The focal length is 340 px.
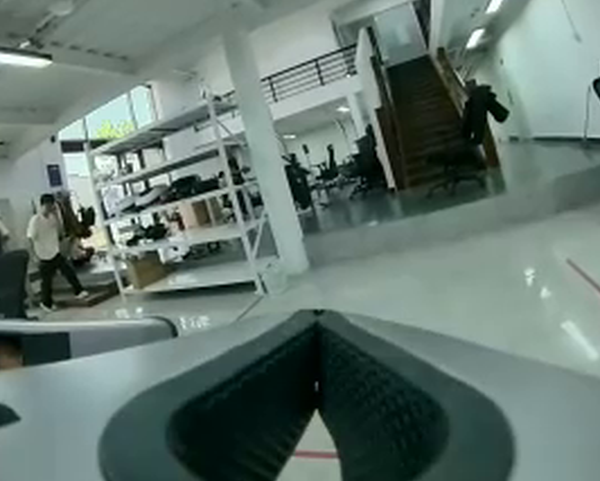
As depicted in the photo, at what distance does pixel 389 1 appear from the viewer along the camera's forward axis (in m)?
4.48

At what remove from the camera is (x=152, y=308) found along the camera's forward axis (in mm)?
3568

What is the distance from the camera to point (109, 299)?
4.37m

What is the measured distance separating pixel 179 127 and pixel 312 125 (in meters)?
2.65

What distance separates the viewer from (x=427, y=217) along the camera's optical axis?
3.02 metres

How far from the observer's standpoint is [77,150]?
548.4 cm

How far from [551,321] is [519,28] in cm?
486.9

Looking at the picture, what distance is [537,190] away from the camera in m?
2.58

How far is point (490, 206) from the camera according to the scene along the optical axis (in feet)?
9.12

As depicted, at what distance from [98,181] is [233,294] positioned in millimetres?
2230

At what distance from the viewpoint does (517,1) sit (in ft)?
11.87

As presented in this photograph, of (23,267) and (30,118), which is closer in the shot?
(23,267)

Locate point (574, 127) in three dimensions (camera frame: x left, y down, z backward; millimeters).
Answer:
(-3679, -1309, -3601)

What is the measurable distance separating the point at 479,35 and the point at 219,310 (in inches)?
208.19

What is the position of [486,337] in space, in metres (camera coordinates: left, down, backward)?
(-0.856, 0.488, -1.511)

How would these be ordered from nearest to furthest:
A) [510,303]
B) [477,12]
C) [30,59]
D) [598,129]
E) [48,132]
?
[510,303], [30,59], [598,129], [477,12], [48,132]

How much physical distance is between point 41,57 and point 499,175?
4.81m

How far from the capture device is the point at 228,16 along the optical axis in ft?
9.83

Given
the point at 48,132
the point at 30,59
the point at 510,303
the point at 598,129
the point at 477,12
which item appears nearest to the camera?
the point at 510,303

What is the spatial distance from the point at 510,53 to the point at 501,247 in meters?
3.76

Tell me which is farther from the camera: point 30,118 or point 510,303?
point 30,118

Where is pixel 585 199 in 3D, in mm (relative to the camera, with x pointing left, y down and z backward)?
(-2455, -218, -2416)
